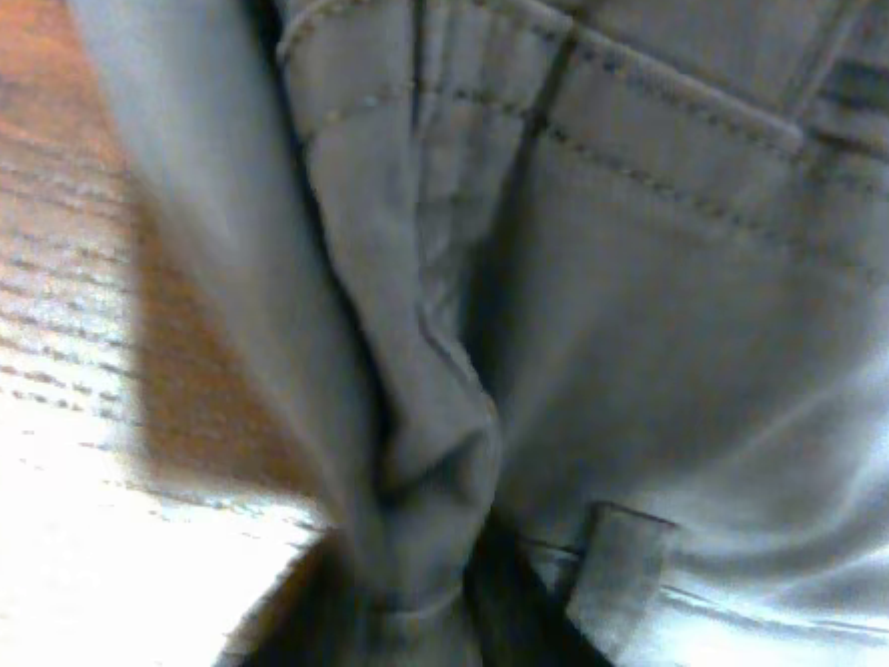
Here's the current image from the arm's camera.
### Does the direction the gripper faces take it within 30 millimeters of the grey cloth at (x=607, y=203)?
No

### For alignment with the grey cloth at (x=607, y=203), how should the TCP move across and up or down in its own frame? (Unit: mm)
right 24, up 49

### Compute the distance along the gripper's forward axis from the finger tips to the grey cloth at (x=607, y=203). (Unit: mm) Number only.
7

